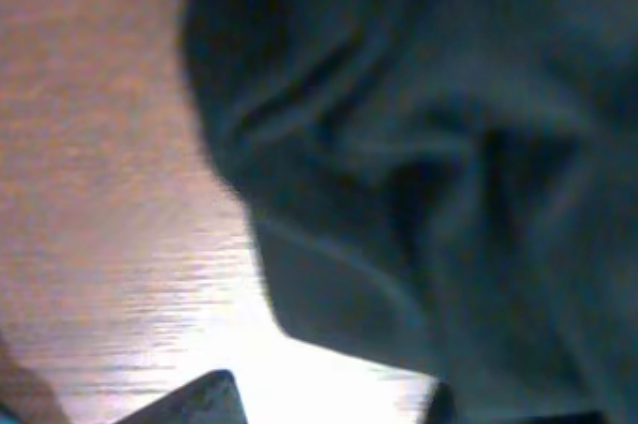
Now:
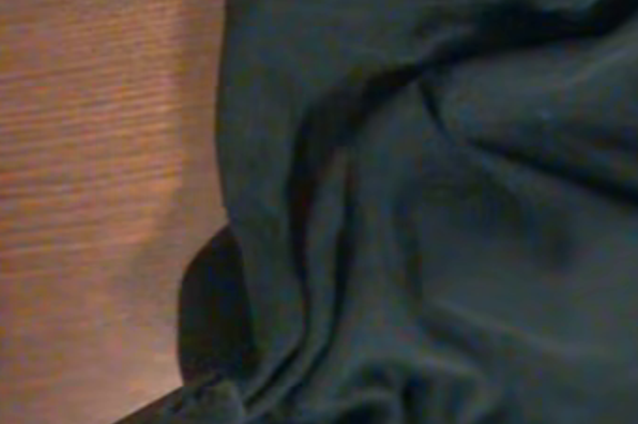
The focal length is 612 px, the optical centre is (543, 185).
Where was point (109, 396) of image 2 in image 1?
[66, 123]
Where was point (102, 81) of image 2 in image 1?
out of view
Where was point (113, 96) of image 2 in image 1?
out of view
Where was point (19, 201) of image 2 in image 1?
out of view
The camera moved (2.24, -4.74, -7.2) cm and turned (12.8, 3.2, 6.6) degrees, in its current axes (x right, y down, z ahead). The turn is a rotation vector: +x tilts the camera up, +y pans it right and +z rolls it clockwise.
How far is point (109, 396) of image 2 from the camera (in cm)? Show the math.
Same point in image 1: (66, 123)
Lens distortion: small
Without the rotation = (66, 123) rotated by (-12.8, -3.2, -6.6) degrees = (6, 321)
Parallax in x = 6 - 109 = -103 px
Pixels from centre = 6 - 543 = -537 px
Depth = (focal length * move right - pixels from centre * move ahead) / parallax = (612 * 2.24 - (-537) * (-7.2)) / (-103) = (1370.88 - 3866.4) / (-103) = -2495.52 / (-103) = 24.2 cm
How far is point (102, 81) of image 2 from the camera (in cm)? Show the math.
Same point in image 1: out of view, so can't triangulate
Depth by eye ≈ 22.1 cm
